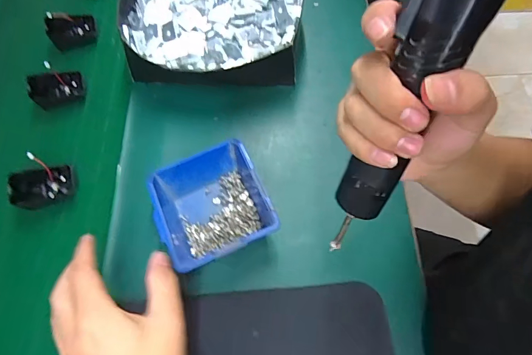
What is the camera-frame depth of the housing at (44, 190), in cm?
46.9
